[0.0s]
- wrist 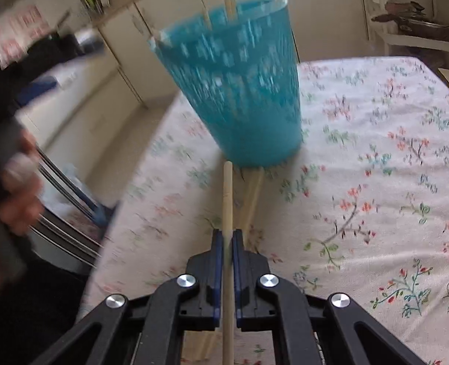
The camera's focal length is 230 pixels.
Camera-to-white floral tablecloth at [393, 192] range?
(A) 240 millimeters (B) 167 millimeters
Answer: B
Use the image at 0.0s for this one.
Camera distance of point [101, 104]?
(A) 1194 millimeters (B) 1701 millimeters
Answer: A
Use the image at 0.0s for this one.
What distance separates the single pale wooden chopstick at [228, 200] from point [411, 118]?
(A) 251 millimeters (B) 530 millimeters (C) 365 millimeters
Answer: A
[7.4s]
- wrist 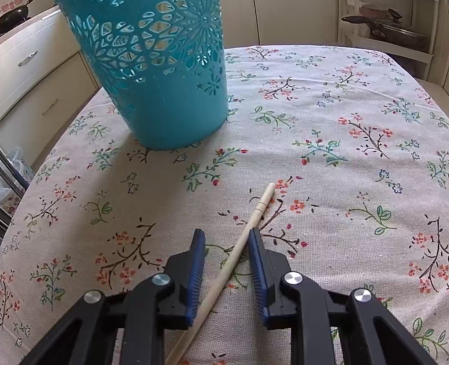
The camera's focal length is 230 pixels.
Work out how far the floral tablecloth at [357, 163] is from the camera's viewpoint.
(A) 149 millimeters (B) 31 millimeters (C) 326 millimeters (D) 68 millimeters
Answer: A
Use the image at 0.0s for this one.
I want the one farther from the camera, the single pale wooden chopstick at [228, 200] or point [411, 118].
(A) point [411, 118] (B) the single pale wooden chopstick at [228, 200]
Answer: A
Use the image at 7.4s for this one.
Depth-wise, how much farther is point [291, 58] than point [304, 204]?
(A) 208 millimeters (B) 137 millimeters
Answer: B
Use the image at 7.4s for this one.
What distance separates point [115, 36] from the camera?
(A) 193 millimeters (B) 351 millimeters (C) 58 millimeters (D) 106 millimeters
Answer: D
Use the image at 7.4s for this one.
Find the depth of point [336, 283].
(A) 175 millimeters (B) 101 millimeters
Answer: B
